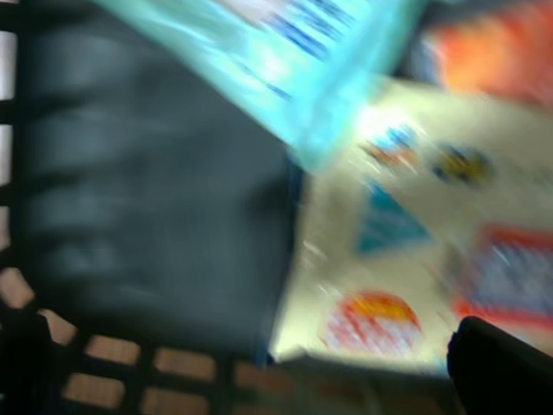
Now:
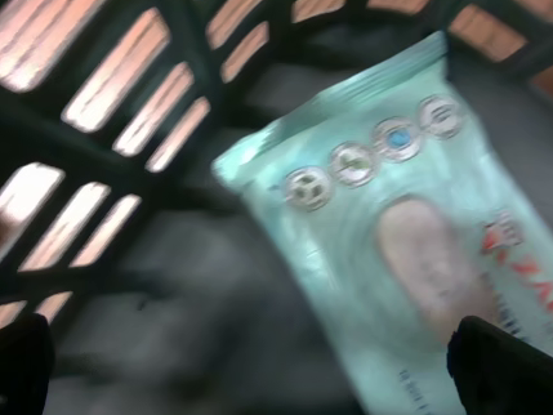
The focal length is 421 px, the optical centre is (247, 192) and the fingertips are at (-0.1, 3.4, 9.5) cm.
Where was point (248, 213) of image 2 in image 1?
[95, 2]
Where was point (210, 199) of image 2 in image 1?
[67, 9]
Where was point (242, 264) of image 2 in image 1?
[125, 51]
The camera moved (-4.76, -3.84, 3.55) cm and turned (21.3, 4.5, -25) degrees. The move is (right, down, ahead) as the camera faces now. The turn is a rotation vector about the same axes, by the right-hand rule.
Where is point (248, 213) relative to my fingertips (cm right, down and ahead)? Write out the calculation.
Same point in image 1: (95, 2)
Lens distortion: small
With the camera's turn undone = (95, 2) rotated by (-21.3, -4.5, 25) degrees = (132, 116)
Parallax in x = 132 - 248 = -116 px
Pixels from centre = 132 - 247 = -115 px
Depth = (focal length × move right - pixels from centre × move ahead) / parallax = (421 × (-4.76) - (-115) × 3.55) / (-116) = (-2003.96 - (-408.25)) / (-116) = -1595.71 / (-116) = 13.8 cm
Right of the camera = (x - centre x) × depth / focal length = (248 - 247) × 13.8 / 421 = 0.0 cm
Down from the camera = (y - centre y) × depth / focal length = (213 - 192) × 13.8 / 421 = 0.7 cm
Offset = (right, down, depth) - fingertips = (0.0, 0.7, 13.8) - (-0.1, 3.4, 9.5) = (0.1, -2.7, 4.3) cm
If I closed now, would that point be between the fingertips? no
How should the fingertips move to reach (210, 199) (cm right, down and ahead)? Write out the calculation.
Same point in image 1: (67, 9)
Lens distortion: small
With the camera's turn undone = (67, 9) rotated by (-21.3, -4.5, 25) degrees = (106, 110)
Parallax in x = 106 - 210 = -104 px
Pixels from centre = 106 - 247 = -141 px
Depth = (focal length × move right - pixels from centre × move ahead) / parallax = (421 × (-4.76) - (-141) × 3.55) / (-104) = (-2003.96 - (-500.55)) / (-104) = -1503.41 / (-104) = 14.5 cm
Right of the camera = (x - centre x) × depth / focal length = (210 - 247) × 14.5 / 421 = -1.3 cm
Down from the camera = (y - centre y) × depth / focal length = (199 - 192) × 14.5 / 421 = 0.2 cm
Offset = (right, down, depth) - fingertips = (-1.3, 0.2, 14.5) - (-0.1, 3.4, 9.5) = (-1.2, -3.2, 5.0) cm
If I closed now, would that point be between the fingertips? no
